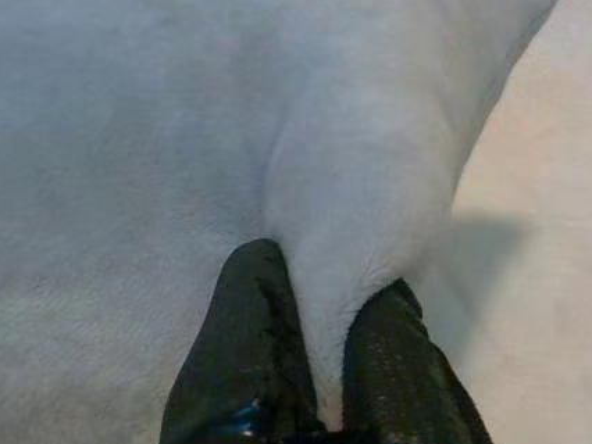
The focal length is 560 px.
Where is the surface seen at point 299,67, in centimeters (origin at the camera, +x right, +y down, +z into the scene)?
(0.0, -3.1, 11.3)

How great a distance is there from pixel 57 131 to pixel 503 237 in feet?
1.047

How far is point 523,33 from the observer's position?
199mm

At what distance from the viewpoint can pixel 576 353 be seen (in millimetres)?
295

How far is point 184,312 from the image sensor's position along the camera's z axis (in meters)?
0.099

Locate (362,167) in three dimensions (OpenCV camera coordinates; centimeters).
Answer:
(1.0, -0.8, 8.5)

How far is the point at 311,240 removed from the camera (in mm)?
81

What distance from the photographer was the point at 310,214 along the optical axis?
0.279 feet

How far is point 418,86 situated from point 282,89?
2.6 centimetres

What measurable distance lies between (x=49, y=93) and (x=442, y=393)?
0.344 ft

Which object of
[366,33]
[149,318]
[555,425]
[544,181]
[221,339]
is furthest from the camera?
[544,181]

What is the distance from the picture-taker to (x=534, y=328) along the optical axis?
313 mm

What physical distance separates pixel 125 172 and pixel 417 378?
2.95 inches

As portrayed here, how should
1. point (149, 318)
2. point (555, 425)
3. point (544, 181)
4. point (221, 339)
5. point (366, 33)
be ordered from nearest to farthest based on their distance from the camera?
point (221, 339) < point (149, 318) < point (366, 33) < point (555, 425) < point (544, 181)

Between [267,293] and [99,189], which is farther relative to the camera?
[99,189]

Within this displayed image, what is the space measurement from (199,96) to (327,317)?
6.7 centimetres

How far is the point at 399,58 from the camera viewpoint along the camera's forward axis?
0.117 metres

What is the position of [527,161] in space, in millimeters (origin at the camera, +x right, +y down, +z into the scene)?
(174, -45, 439)

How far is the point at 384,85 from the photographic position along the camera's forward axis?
10.6 centimetres

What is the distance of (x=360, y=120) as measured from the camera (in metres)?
0.096

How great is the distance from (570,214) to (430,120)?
1.052ft

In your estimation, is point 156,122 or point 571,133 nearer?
point 156,122

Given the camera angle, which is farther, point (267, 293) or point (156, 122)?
point (156, 122)
